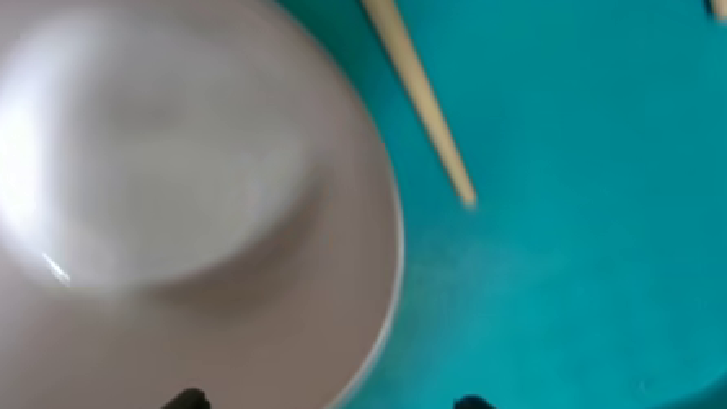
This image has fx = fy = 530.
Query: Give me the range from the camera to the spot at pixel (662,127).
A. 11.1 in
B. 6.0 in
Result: B. 6.0 in
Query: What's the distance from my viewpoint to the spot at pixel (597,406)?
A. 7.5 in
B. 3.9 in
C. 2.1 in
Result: A. 7.5 in
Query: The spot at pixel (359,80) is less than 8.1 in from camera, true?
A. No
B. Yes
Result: B. Yes
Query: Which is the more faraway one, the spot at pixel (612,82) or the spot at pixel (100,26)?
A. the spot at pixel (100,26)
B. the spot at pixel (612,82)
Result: B. the spot at pixel (612,82)
